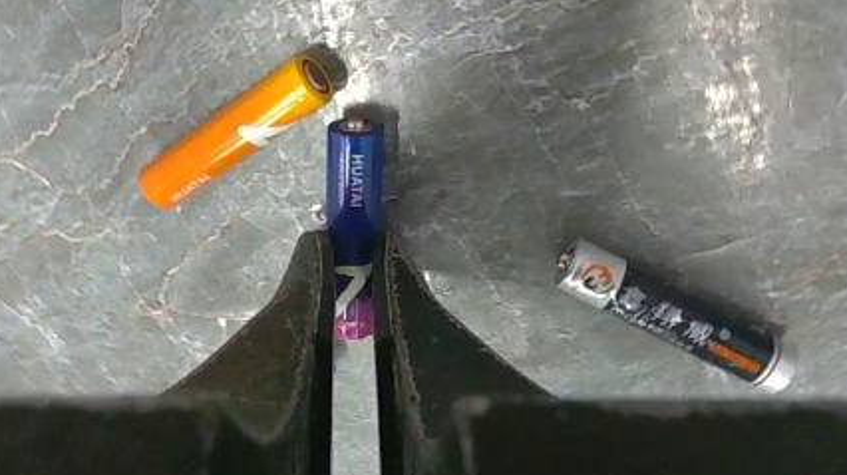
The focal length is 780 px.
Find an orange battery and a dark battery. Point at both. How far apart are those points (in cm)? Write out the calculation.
Orange battery: pixel (293, 90), depth: about 13.6 cm
Dark battery: pixel (734, 344), depth: about 13.2 cm
Difference in the image plane: about 8.7 cm
Depth difference = 13.6 - 13.2 = 0.4 cm
Straight-line distance = sqrt(difference in the image plane^2 + depth difference^2) = sqrt(8.7^2 + 0.4^2) = 8.7 cm
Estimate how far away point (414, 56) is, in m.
0.138
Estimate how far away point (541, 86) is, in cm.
13.4
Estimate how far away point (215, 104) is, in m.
0.152
